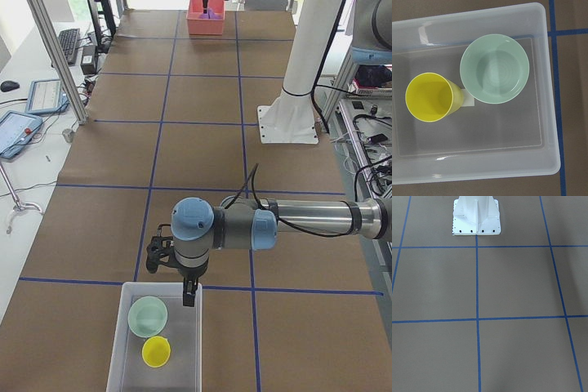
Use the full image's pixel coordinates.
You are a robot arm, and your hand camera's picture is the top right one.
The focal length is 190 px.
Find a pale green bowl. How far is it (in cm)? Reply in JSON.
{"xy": [494, 68], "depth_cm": 36.5}
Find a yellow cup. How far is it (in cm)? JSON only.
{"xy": [430, 97], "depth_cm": 34.9}
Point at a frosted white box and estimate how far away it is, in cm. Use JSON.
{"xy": [552, 102], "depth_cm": 27.0}
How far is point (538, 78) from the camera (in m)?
0.361
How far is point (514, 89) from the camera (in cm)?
35.7
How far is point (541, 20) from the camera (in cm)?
27.6
